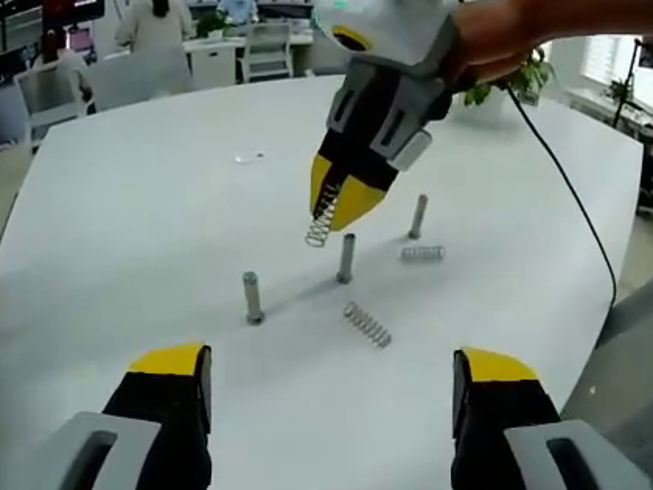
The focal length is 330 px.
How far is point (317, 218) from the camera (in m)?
0.252
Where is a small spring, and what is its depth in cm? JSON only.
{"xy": [317, 234], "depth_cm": 25.3}
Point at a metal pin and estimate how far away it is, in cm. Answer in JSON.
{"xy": [420, 206], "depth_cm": 39.1}
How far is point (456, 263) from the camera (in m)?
0.374
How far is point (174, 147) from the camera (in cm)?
60.9
